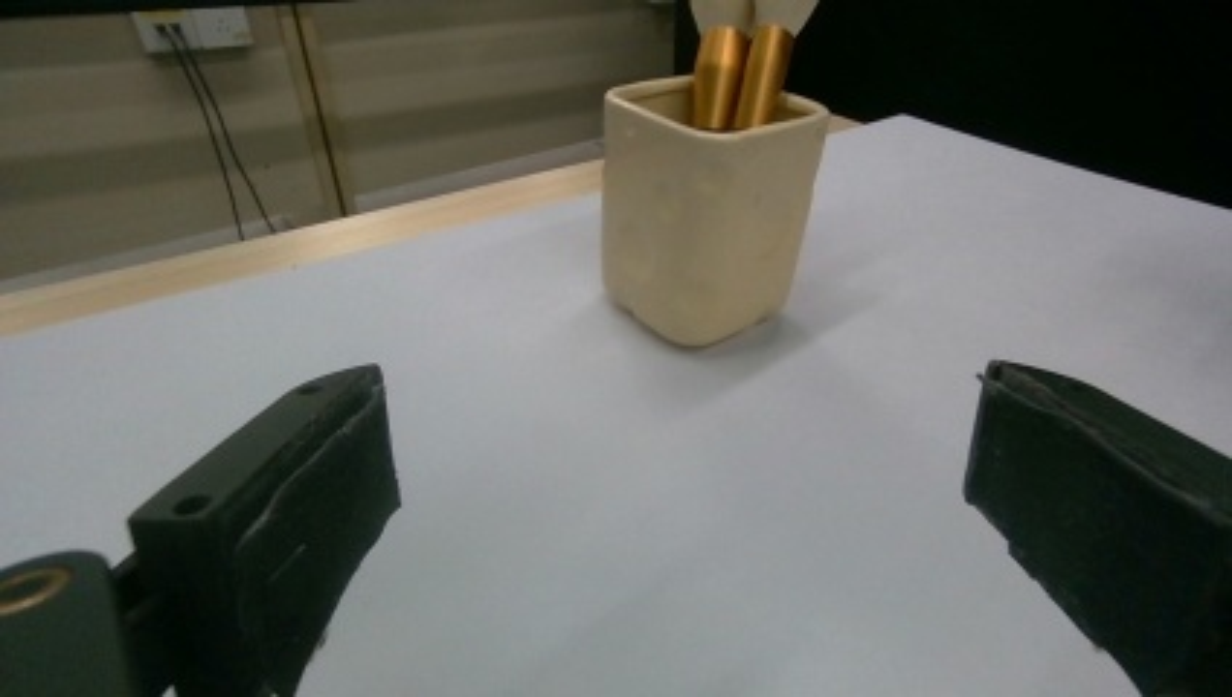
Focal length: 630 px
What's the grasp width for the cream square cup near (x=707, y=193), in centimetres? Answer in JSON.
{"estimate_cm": 9.6}

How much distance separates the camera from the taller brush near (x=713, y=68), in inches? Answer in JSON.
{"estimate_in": 11.6}

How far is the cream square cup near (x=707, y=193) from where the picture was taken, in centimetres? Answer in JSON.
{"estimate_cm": 25.6}

